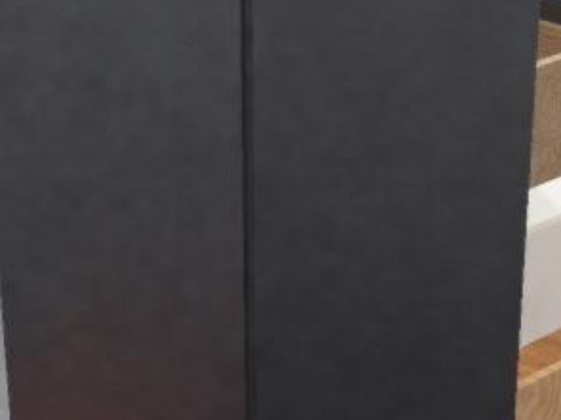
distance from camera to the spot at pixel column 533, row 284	123.1 centimeters
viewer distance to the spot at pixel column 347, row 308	106.4 centimeters
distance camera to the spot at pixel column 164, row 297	106.6 centimeters
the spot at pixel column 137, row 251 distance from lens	107.4 centimeters
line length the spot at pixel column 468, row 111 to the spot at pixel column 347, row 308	14.8 centimeters
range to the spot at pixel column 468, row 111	109.0 centimeters
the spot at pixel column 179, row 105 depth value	100.3 centimeters
